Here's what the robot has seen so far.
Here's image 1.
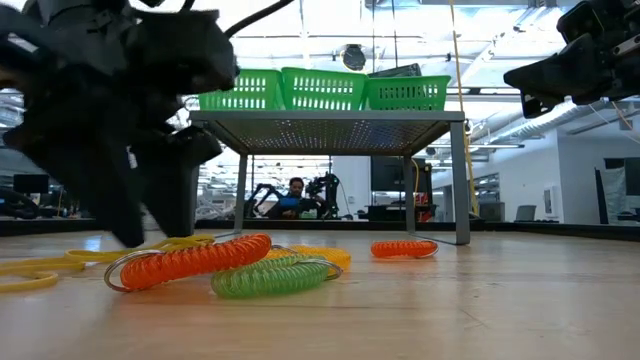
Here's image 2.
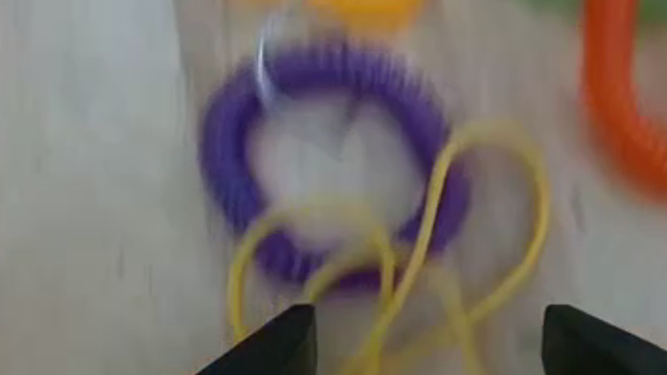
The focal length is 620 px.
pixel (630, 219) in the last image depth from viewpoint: 123 mm
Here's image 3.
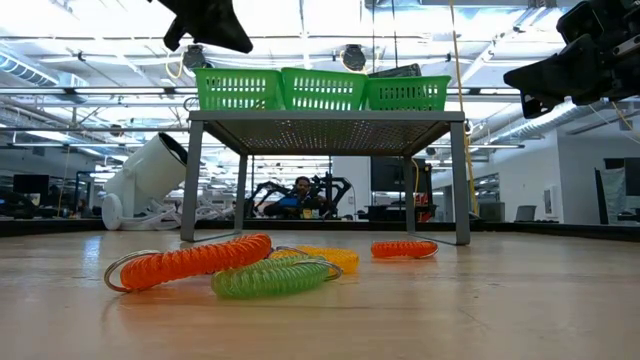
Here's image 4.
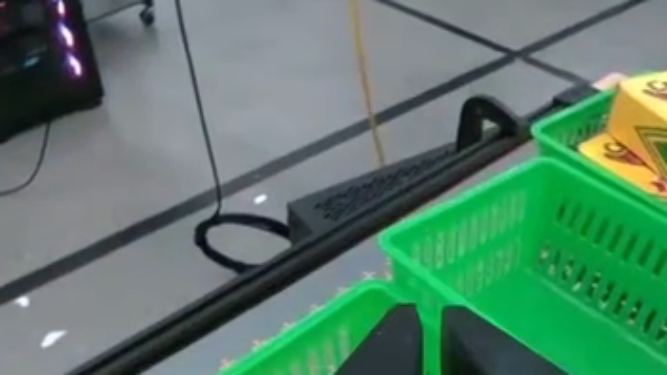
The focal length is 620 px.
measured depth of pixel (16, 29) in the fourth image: 2163 mm
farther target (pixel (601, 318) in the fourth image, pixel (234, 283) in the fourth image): Pixel (234, 283) in the fourth image
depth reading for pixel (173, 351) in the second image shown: 121 mm
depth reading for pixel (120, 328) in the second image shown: 122 mm
